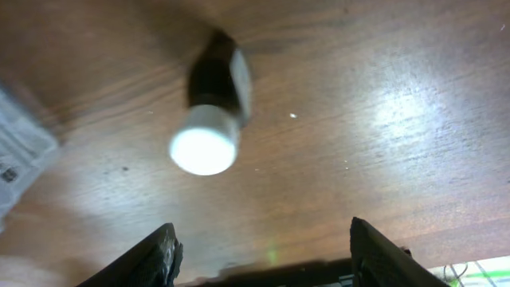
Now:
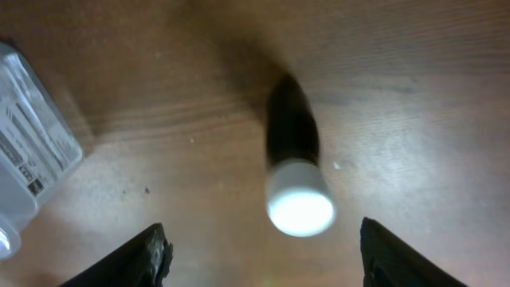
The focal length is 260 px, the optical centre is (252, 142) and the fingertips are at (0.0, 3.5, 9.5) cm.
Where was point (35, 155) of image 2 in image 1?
[2, 147]
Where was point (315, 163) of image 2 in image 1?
[225, 106]
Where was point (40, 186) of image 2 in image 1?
[13, 175]
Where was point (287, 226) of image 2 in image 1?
[200, 169]
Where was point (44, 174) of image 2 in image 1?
[15, 164]
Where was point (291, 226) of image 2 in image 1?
[202, 168]
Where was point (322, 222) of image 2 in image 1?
[228, 161]
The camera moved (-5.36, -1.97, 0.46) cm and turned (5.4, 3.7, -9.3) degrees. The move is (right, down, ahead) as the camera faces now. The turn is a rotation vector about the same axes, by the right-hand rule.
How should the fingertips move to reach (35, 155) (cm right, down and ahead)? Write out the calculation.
Same point in image 1: (2, 147)
Lens distortion: small
Corrected for the turn = (2, 147) rotated by (-5.4, -3.7, 9.3) degrees = (-31, 128)
Parallax in x = -31 - 35 = -66 px
Pixels from centre = -31 - 252 = -283 px
Depth = (focal length * move right - pixels from centre * move ahead) / parallax = (260 * (-5.36) - (-283) * 0.46) / (-66) = (-1393.6 - (-130.18)) / (-66) = -1263.42 / (-66) = 19.1 cm
Right of the camera ~ -16.2 cm
Down from the camera ~ 1.0 cm
From the fingertips = (right, down, depth) - fingertips = (-16.2, 1.0, 19.1) - (0.0, 3.5, 9.5) = (-16.2, -2.5, 9.6) cm
Between the fingers? no
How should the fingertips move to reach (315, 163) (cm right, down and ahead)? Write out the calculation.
Same point in image 1: (225, 106)
Lens distortion: small
Corrected for the turn = (225, 106) rotated by (-5.4, -3.7, 9.3) degrees = (212, 125)
Parallax in x = 212 - 315 = -103 px
Pixels from centre = 212 - 252 = -40 px
Depth = (focal length * move right - pixels from centre * move ahead) / parallax = (260 * (-5.36) - (-40) * 0.46) / (-103) = (-1393.6 - (-18.4)) / (-103) = -1375.2 / (-103) = 13.4 cm
Right of the camera = (x - centre x) * depth / focal length = (315 - 252) * 13.4 / 260 = 3.2 cm
Down from the camera = (y - centre y) * depth / focal length = (163 - 142) * 13.4 / 260 = 1.1 cm
From the fingertips = (right, down, depth) - fingertips = (3.2, 1.1, 13.4) - (0.0, 3.5, 9.5) = (3.2, -2.4, 3.9) cm
Between the fingers? no
